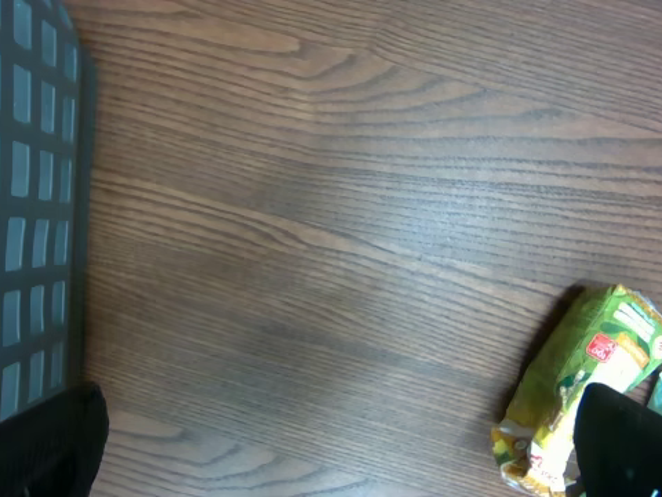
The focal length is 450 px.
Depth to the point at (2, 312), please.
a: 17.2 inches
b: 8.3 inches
b: 8.3 inches
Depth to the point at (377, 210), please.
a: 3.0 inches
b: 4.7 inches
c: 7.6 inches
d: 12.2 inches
d: 12.2 inches
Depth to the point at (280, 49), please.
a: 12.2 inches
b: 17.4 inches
a: 12.2 inches
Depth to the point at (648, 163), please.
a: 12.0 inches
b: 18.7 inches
a: 12.0 inches
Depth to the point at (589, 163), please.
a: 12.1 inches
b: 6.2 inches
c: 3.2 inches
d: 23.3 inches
a: 12.1 inches
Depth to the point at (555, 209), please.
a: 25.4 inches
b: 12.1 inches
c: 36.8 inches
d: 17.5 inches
b: 12.1 inches
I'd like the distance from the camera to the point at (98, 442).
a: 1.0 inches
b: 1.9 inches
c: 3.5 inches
c: 3.5 inches
